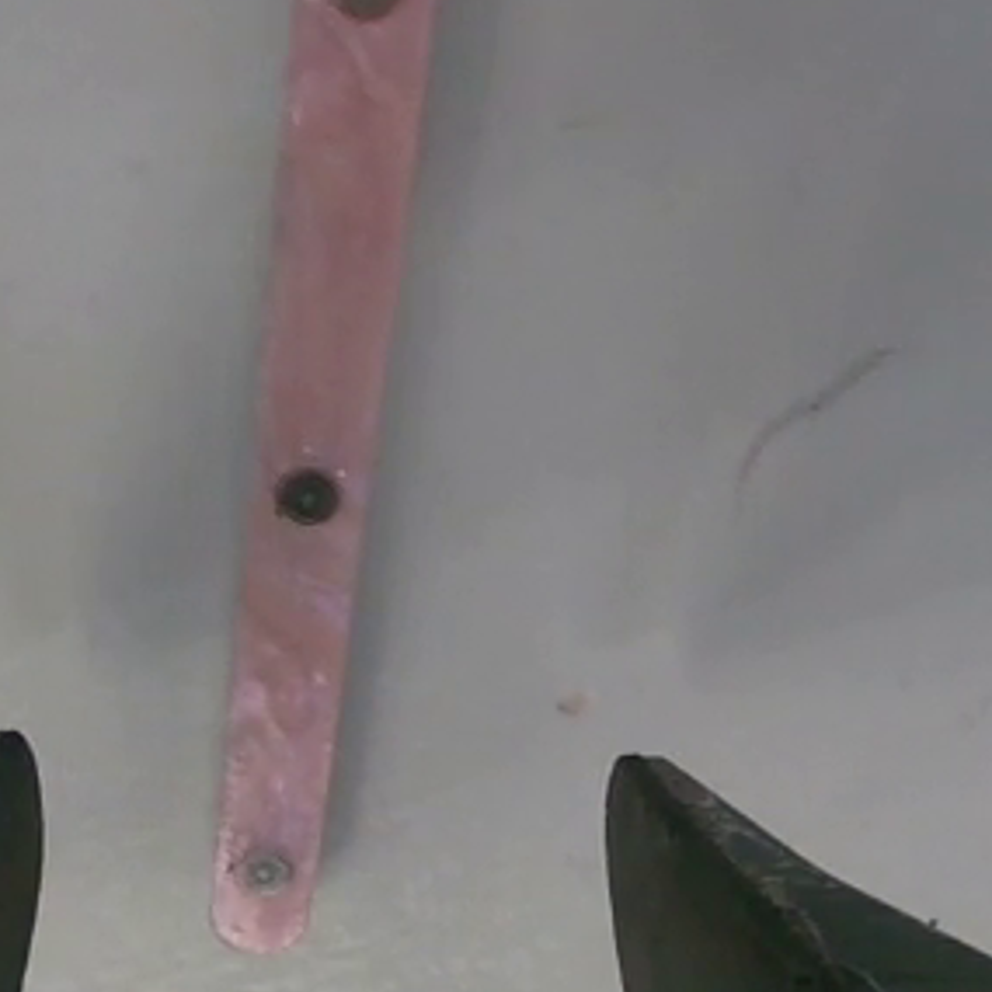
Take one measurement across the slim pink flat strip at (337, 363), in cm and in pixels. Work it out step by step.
True size ≈ 1.2 cm
Edges: (262, 356), (387, 368)
Size in pixels = √((387 - 262)² + (368 - 356)²) = 126 px
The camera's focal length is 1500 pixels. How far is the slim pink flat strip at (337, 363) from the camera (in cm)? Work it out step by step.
Distance = focal length · true size / size in pixels = 1500 · 1.2 / 126 = 14.3 cm
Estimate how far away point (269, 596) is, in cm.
15.3
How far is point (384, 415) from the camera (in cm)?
14.6
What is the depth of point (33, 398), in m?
0.145
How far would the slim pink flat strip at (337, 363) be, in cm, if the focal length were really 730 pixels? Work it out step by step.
Distance = focal length · true size / size in pixels = 730 · 1.2 / 126 = 7.0 cm
